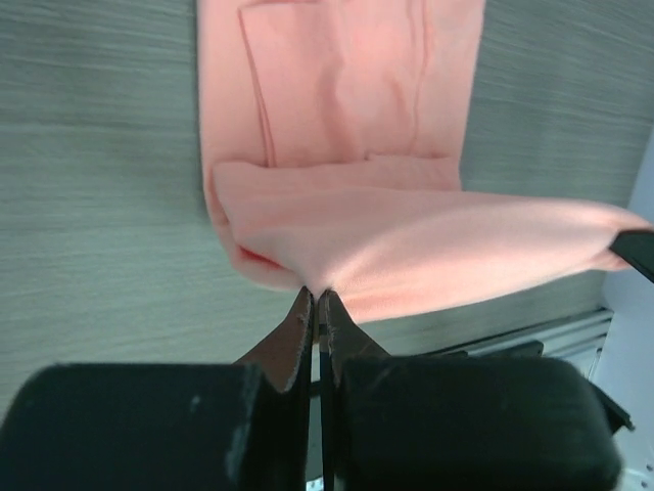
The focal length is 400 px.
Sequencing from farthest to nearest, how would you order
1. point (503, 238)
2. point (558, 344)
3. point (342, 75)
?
point (558, 344)
point (342, 75)
point (503, 238)

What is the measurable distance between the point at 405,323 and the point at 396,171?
173mm

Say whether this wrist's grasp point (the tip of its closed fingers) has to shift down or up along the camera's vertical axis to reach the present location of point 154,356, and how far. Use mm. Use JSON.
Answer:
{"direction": "down", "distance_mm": 65}

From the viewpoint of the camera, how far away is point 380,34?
31.8cm

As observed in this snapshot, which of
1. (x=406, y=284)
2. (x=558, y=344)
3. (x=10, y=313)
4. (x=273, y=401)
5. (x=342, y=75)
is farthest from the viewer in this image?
(x=558, y=344)

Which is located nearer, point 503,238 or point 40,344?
point 503,238

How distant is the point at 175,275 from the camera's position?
0.970 feet

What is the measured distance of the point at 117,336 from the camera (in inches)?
11.32

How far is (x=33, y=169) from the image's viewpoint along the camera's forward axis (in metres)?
0.234

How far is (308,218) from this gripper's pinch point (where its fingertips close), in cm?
8.0

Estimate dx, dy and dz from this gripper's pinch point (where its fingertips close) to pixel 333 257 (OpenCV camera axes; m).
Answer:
(0.006, -0.015, 0.006)

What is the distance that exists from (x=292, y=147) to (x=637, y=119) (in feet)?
1.730

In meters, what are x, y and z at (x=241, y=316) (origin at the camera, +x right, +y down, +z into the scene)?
(-0.072, 0.057, 0.334)

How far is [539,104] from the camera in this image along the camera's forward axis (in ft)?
1.444

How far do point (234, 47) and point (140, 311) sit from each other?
0.196 meters

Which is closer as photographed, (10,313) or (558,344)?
(10,313)

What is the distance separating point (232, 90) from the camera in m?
0.275

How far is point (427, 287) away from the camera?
0.184m

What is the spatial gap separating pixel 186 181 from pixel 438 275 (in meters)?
0.187

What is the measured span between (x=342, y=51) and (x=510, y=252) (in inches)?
7.86

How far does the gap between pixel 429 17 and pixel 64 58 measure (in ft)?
0.899

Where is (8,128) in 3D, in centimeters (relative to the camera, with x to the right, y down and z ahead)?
(-18.0, -6.7, 22.4)

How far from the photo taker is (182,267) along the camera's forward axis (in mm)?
296

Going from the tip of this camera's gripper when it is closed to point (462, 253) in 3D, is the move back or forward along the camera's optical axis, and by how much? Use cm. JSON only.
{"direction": "forward", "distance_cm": 4.2}

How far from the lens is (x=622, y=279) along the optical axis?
68.2cm

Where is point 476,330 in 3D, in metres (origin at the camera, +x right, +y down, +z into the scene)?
(0.189, 0.105, 0.507)
